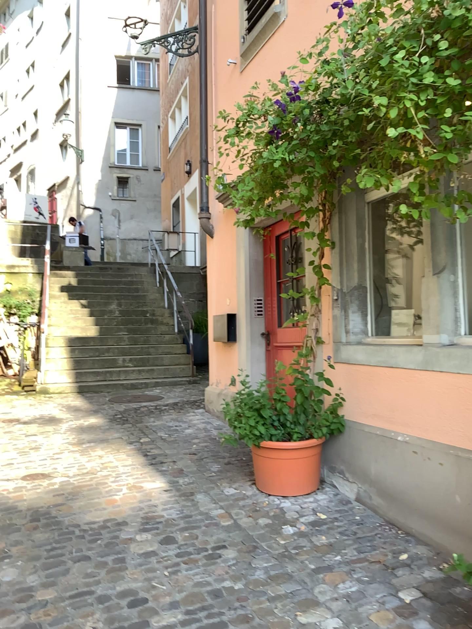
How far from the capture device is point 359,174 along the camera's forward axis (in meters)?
2.44

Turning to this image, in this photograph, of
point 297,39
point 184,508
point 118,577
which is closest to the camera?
point 118,577

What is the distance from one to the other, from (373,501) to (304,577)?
85cm

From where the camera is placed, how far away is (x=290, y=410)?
11.5 ft

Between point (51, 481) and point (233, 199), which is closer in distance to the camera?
point (233, 199)

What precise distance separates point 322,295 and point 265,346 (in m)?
1.41

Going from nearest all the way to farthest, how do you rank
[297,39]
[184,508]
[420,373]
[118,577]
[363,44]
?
[363,44] < [118,577] < [420,373] < [184,508] < [297,39]

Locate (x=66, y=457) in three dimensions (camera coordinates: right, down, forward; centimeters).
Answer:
(-131, 111, 404)

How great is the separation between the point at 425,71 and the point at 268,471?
242 cm

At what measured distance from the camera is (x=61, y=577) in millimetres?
2406

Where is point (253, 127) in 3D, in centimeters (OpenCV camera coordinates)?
(10, -118, 333)

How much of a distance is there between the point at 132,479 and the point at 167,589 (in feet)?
4.55

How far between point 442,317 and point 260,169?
1481 mm

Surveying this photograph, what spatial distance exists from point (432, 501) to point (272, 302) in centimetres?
250

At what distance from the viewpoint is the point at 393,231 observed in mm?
3701

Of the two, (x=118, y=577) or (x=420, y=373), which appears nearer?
(x=118, y=577)

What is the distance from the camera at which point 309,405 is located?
11.4 feet

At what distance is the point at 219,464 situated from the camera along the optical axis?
3922 millimetres

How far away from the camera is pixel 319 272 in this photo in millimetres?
3580

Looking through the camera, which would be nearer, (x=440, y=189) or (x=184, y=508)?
(x=440, y=189)

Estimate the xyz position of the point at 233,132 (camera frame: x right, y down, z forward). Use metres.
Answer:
(-0.02, -1.16, 3.37)

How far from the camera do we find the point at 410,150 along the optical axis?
2301 mm

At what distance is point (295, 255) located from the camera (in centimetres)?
450
